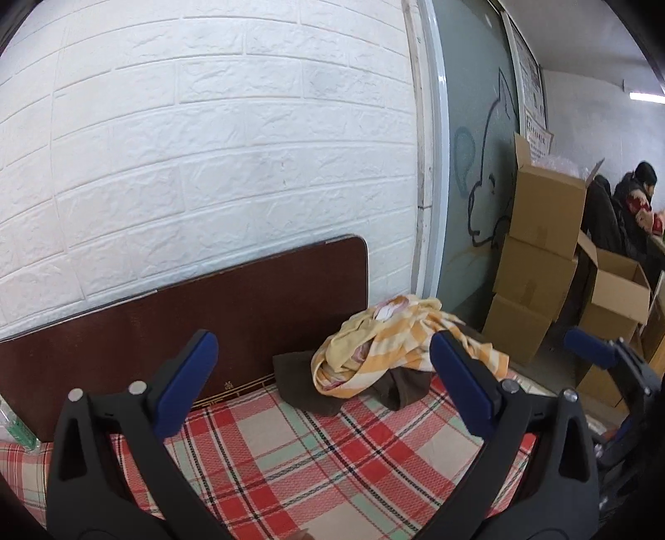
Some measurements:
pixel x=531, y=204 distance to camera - 74 centimeters
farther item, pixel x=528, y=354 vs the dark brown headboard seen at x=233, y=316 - Pixel x=528, y=354
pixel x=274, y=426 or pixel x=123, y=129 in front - Pixel x=123, y=129
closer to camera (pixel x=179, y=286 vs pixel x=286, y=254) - Pixel x=179, y=286
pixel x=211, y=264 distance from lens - 36 centimeters
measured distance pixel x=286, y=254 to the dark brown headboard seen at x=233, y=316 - 13 centimeters
